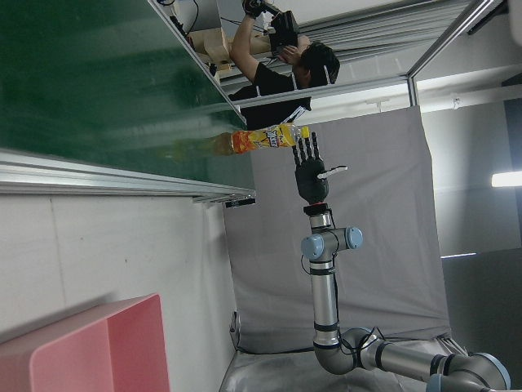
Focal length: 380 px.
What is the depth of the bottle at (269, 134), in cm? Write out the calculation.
Real size ~ 6.3 cm
Opposite edges: (268, 127), (271, 147)
Size in the image = sqrt((271 - 268)**2 + (147 - 127)**2) = 20 px
Depth = focal length * real size / size in the image = 380 * 6.3 / 20 = 119.7 cm
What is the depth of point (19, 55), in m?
0.253
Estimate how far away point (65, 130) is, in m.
0.294
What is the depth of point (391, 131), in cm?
164.6
